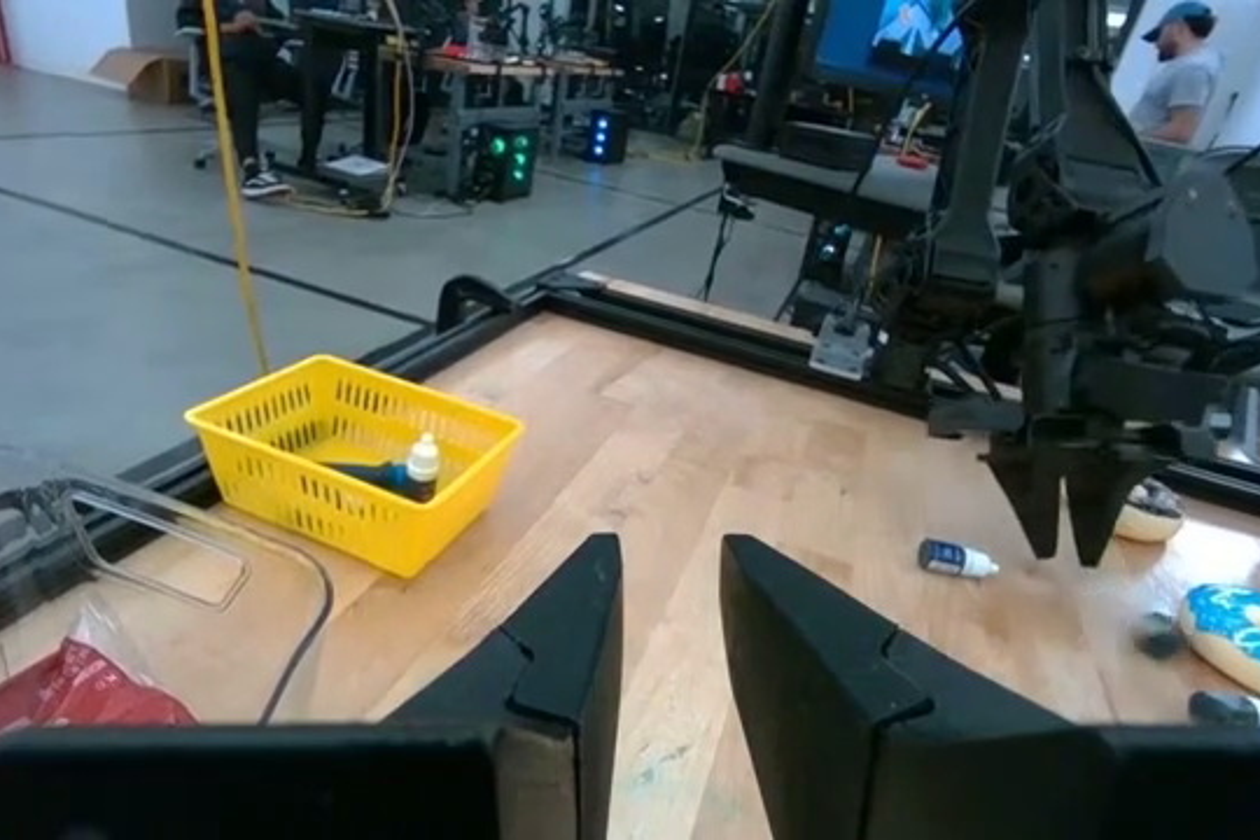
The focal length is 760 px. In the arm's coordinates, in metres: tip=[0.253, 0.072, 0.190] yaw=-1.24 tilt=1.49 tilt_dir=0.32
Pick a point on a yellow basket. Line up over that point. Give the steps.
Yellow basket: pixel (330, 411)
Going straight down, the gripper lands: below the picture
Offset right in the picture ≈ -0.163 m
Offset up in the picture ≈ 0.356 m
Picture right, in the arm's axes = (cos(yaw), sin(yaw)) = (cos(-1.24), sin(-1.24)) = (0.325, -0.946)
Picture up, in the arm's axes = (-sin(yaw), cos(yaw)) = (0.946, 0.325)
Move = offset right · picture right + offset up · picture up = -0.163 · (0.325, -0.946) + 0.356 · (0.946, 0.325) = (0.284, 0.270) m
New position = tip + move = (0.253, 0.072) + (0.284, 0.270) = (0.537, 0.342) m
Length of the move = √(0.284² + 0.270²) = 0.392 m
Already lined up (within 0.02 m)? 0.392 ≥ 0.02, so no
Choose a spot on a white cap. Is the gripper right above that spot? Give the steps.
White cap: pixel (423, 463)
Going straight down, the gripper lands: below the picture
Offset right in the picture ≈ -0.088 m
Offset up in the picture ≈ 0.288 m
Picture right, in the arm's axes = (cos(yaw), sin(yaw)) = (cos(-1.24), sin(-1.24)) = (0.325, -0.946)
Picture up, in the arm's axes = (-sin(yaw), cos(yaw)) = (0.946, 0.325)
Move = offset right · picture right + offset up · picture up = -0.088 · (0.325, -0.946) + 0.288 · (0.946, 0.325) = (0.244, 0.177) m
New position = tip + move = (0.253, 0.072) + (0.244, 0.177) = (0.497, 0.249) m
Length of the move = √(0.244² + 0.177²) = 0.301 m
Lined up (within 0.02 m)? 0.301 ≥ 0.02, so no
